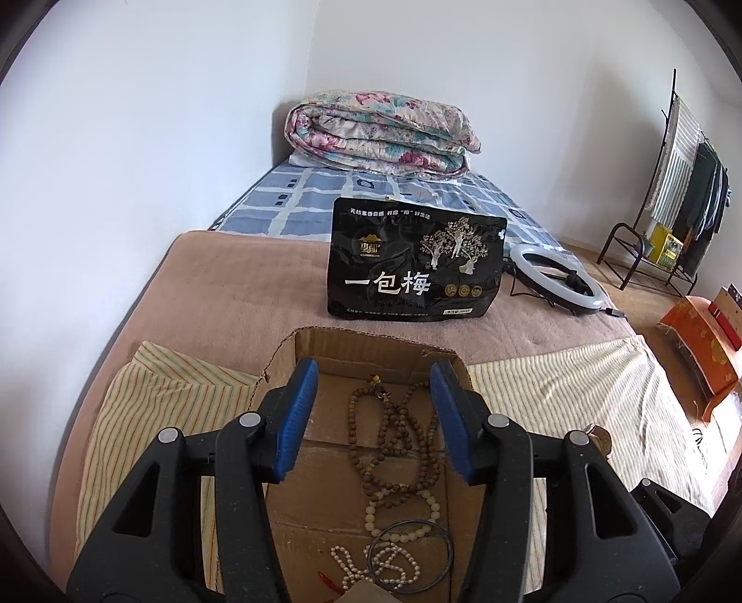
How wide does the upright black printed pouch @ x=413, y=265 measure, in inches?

6.0 inches

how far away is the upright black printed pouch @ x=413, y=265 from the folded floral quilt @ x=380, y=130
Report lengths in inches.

31.3 inches

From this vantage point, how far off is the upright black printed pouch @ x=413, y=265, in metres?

0.359 metres

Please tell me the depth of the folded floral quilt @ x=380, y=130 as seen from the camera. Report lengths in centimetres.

92.8 centimetres

